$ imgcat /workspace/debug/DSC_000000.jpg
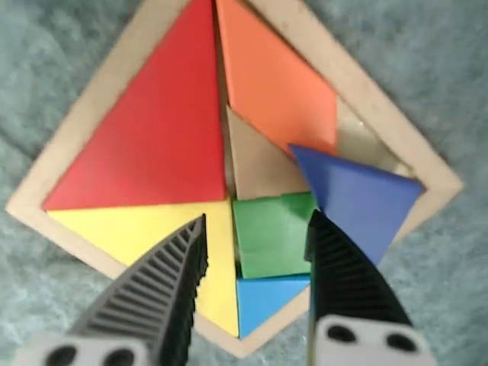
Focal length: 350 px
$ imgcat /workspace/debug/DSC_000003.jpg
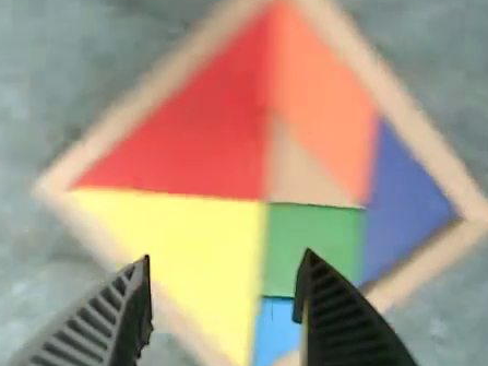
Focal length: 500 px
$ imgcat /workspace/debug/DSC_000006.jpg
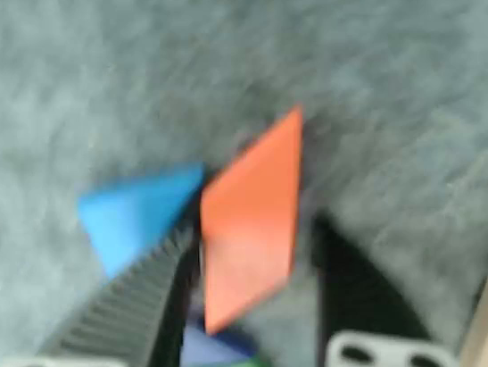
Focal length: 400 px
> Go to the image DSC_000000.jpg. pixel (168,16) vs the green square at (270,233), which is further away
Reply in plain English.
The green square at (270,233) sits farther back.
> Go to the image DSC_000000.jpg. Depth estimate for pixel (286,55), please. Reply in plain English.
Approximately 3.8 inches.
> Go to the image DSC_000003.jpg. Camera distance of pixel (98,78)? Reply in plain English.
Roughly 6.9 inches from the viewpoint.
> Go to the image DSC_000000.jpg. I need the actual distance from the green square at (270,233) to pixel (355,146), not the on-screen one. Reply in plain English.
Approximately 1.6 inches.
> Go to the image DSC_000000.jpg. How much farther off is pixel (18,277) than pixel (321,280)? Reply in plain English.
Just about 1.8 inches.
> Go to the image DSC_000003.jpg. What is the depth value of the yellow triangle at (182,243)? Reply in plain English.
Estimated at 6.9 inches.
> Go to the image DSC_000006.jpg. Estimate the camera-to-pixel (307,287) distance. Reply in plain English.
Estimated at 5.1 inches.
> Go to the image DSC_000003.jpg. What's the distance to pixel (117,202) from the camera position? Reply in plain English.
Estimated at 6.8 inches.
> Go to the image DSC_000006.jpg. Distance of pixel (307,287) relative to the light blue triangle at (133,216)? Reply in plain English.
About 2.3 inches apart.
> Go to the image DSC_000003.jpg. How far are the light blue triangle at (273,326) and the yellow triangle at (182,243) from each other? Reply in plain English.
Around 1.8 inches, point to point.
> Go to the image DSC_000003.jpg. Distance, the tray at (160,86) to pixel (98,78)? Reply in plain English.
Looks like 1.1 inches.
